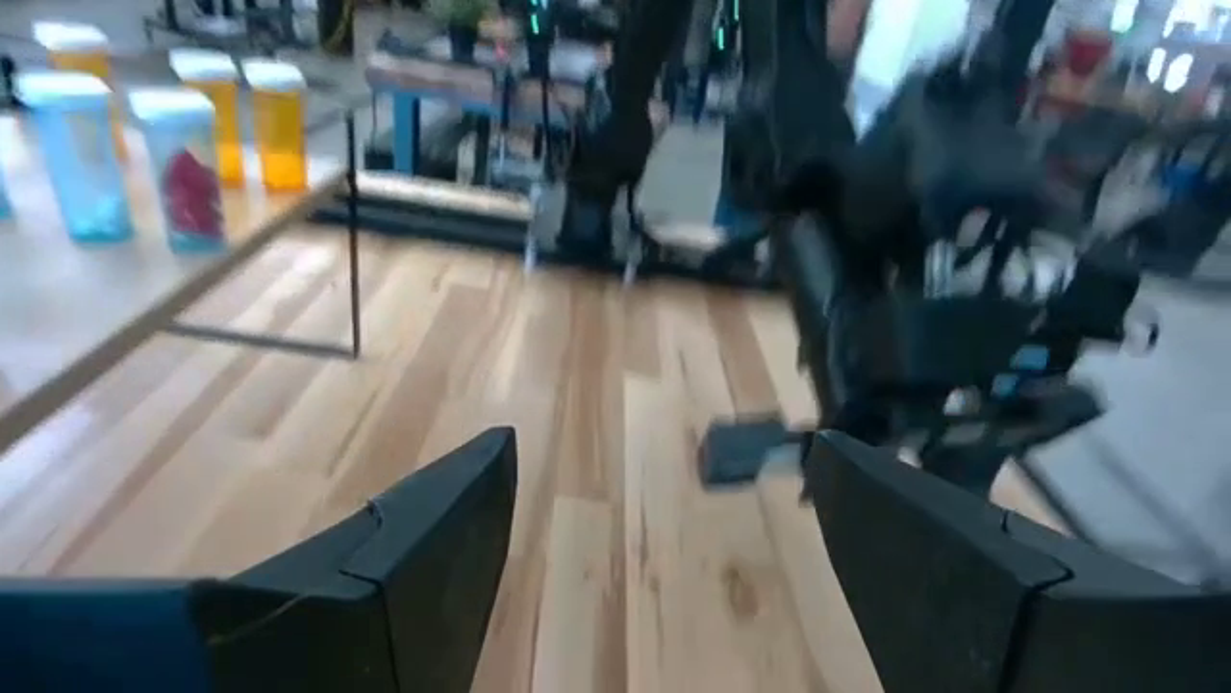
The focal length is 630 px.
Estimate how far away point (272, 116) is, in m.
0.326
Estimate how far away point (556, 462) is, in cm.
41.1
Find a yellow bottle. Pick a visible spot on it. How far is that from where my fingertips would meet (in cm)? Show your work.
Where the fingertips would meet: at (677, 460), depth: about 11.0 cm
Yellow bottle: at (276, 77), depth: about 31.7 cm
Forward = object depth - fingertip depth = 31.7 - 11.0 = 20.7 cm
Right of the fingertips: about -18.7 cm
Down from the fingertips: about -16.0 cm
Distance = sqrt(forward^2 + right^2 + down^2) = sqrt(20.7^2 + (-18.7)^2 + (-16.0)^2) = 32.2 cm
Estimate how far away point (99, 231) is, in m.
0.262
